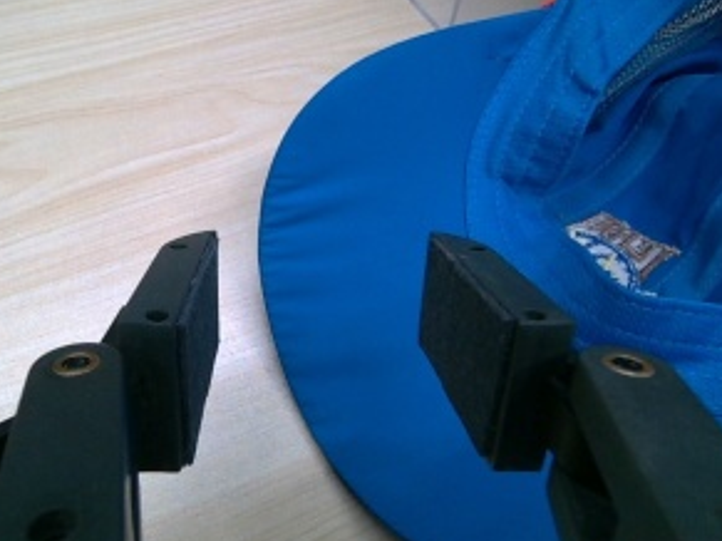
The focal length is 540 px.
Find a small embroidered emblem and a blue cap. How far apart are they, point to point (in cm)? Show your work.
Small embroidered emblem: at (626, 251), depth: about 16.9 cm
Blue cap: at (604, 199), depth: about 18.3 cm
Offset in the image plane: about 1.9 cm
Depth offset = 18.3 - 16.9 = 1.4 cm
Straight-line distance = sqrt(offset in the image plane^2 + depth offset^2) = sqrt(1.9^2 + 1.4^2) = 2.4 cm
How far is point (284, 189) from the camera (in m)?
0.158
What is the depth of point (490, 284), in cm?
8.3
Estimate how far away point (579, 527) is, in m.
0.067
